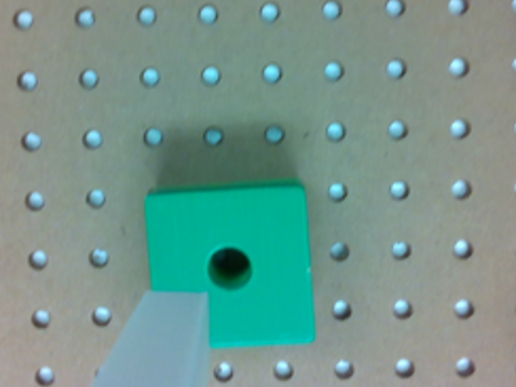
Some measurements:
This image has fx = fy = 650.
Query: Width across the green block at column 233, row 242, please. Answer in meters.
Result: 0.059 m.
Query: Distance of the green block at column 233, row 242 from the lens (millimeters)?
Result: 240 mm.
